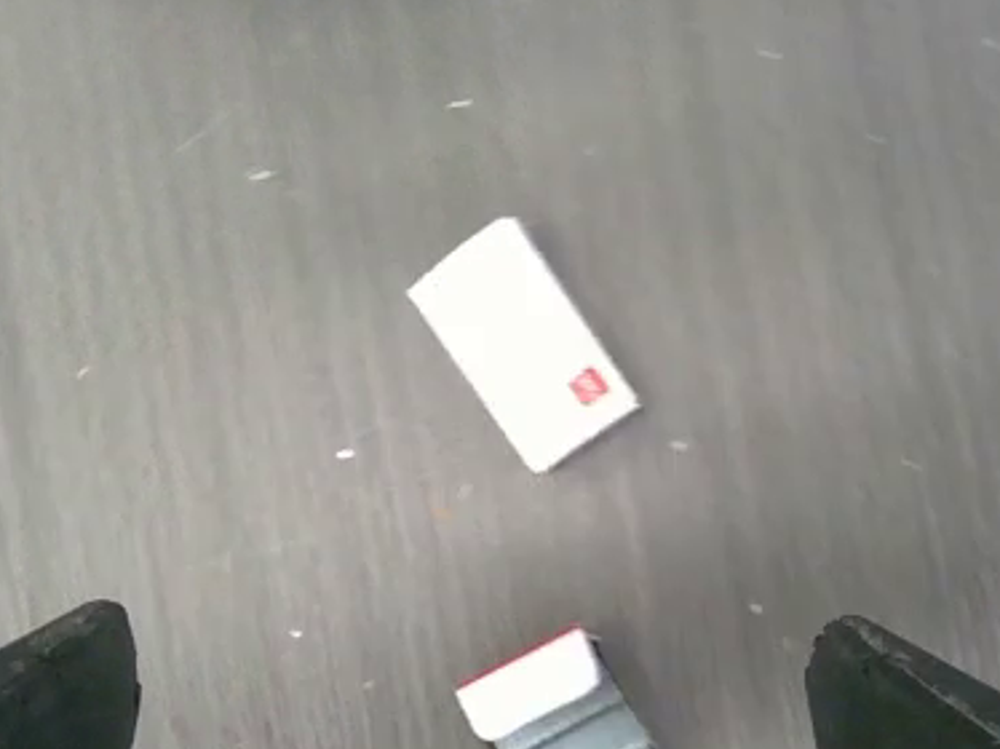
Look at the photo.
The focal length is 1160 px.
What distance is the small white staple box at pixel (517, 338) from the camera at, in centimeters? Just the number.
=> 28
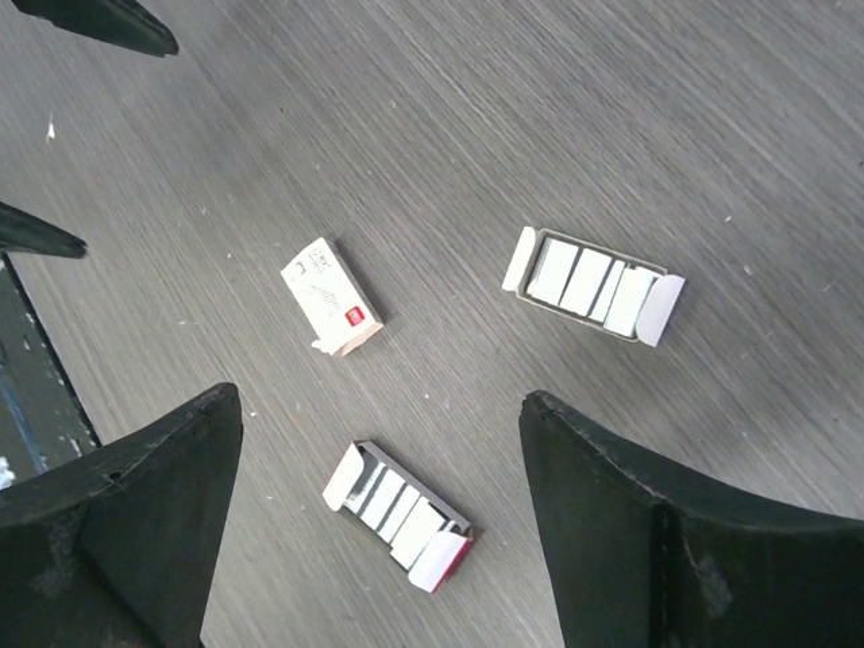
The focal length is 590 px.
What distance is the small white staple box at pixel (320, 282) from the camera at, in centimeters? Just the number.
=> 30
